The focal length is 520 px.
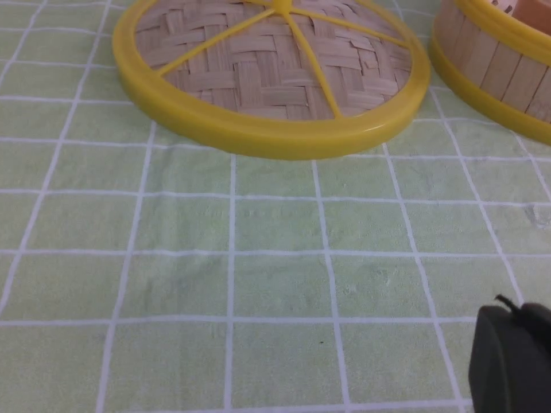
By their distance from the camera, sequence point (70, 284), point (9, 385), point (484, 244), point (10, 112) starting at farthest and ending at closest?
point (10, 112), point (484, 244), point (70, 284), point (9, 385)

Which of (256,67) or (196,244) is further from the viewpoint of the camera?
(256,67)

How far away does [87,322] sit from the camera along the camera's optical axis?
0.224 meters

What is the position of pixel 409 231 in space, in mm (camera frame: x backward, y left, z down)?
(-275, -72, 13)

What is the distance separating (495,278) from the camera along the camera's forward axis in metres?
0.258

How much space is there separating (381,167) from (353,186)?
2.7 centimetres

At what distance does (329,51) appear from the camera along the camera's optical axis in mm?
340

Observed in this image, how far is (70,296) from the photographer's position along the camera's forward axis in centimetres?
23.2

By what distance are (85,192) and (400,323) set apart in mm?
172

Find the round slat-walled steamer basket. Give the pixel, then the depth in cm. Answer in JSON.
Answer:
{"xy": [542, 97], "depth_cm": 32.5}

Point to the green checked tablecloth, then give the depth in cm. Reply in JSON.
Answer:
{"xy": [284, 275], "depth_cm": 24.9}

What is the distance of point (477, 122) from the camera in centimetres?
35.2

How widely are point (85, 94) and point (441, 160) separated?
0.741 feet

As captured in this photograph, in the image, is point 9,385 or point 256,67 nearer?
point 9,385

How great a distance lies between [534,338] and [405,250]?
0.561ft

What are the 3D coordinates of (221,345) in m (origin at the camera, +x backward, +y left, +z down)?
(-0.221, 0.023, 0.059)

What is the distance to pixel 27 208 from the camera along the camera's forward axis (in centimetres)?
26.5

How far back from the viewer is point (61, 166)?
0.942 ft

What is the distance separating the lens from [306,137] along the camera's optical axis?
299 millimetres
